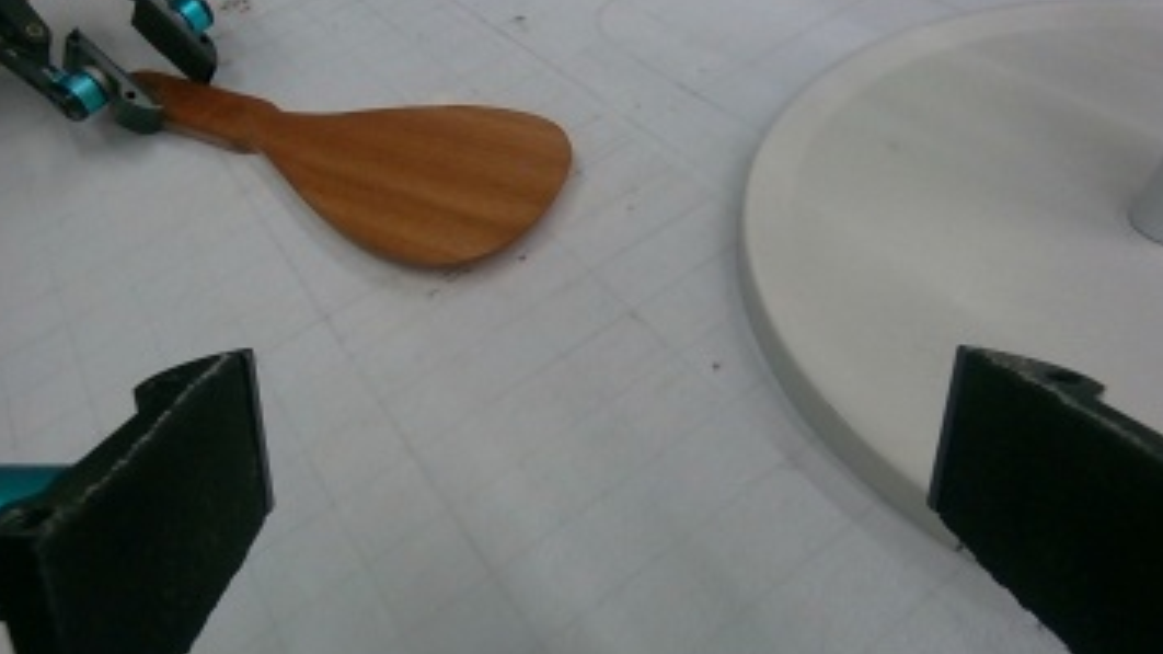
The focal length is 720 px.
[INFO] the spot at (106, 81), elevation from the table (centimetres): 2.8
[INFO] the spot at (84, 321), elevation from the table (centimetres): 0.0
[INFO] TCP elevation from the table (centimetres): 6.3
